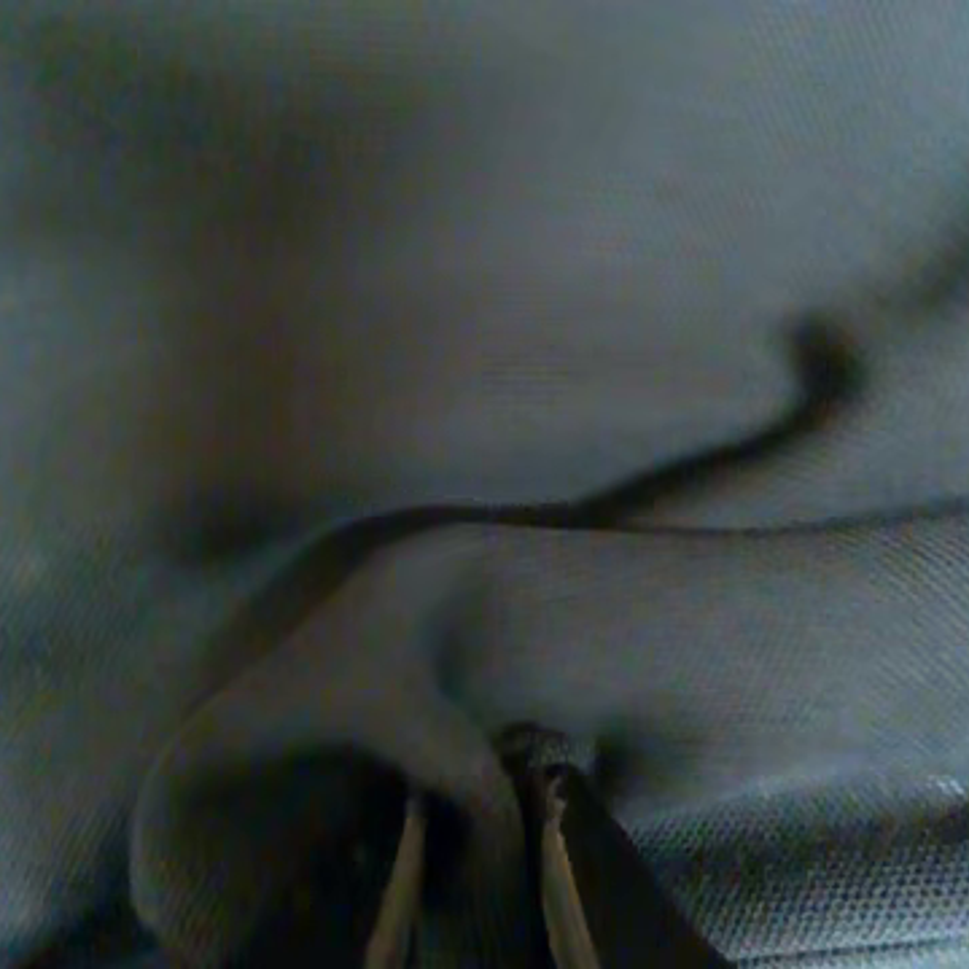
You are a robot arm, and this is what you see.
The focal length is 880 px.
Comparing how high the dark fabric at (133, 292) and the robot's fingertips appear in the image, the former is higher.
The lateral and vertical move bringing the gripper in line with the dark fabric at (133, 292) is 4.4 centimetres left and 4.5 centimetres up.
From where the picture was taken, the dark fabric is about 11.2 centimetres away.
